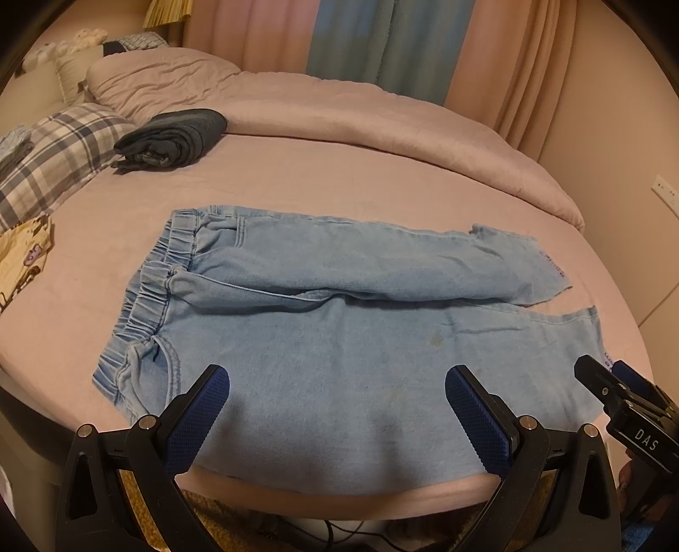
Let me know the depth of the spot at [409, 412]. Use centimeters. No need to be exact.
About 18 cm
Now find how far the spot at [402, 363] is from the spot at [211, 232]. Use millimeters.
About 241 mm
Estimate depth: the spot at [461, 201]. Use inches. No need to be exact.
About 19 in
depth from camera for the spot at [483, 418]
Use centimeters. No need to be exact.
About 7 cm
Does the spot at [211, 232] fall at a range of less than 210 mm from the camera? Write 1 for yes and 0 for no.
0
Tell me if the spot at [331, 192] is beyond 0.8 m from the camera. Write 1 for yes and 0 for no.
0
